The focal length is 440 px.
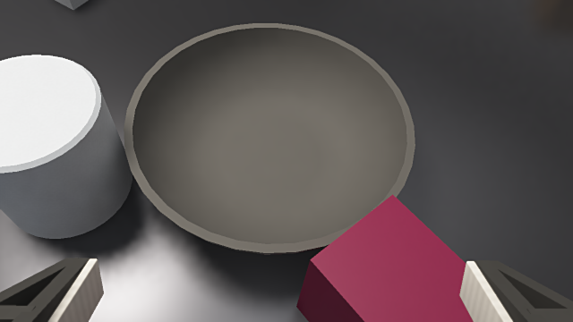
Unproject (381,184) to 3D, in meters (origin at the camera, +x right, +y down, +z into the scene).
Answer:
(0.035, 0.009, 0.165)

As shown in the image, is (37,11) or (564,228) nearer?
(564,228)

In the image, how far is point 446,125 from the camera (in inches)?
8.22

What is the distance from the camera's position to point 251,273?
163 mm

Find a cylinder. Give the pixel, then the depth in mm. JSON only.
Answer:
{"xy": [57, 148], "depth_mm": 131}

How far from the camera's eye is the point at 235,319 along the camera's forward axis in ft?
0.504

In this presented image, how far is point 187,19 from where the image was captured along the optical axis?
23.8cm

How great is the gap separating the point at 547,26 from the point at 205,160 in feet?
0.693

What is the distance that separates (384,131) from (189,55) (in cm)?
8.7

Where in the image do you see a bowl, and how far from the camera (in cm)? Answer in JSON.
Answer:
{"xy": [268, 137], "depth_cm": 19.3}

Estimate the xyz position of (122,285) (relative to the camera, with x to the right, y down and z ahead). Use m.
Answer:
(-0.058, 0.044, 0.157)

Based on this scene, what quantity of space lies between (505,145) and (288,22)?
0.126 m

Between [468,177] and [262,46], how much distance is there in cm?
10.7

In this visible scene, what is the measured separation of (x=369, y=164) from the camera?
180 mm

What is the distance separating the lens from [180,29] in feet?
0.767

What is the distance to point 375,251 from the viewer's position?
0.403ft

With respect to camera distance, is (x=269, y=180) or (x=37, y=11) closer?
(x=269, y=180)

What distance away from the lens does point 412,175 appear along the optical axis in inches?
7.55
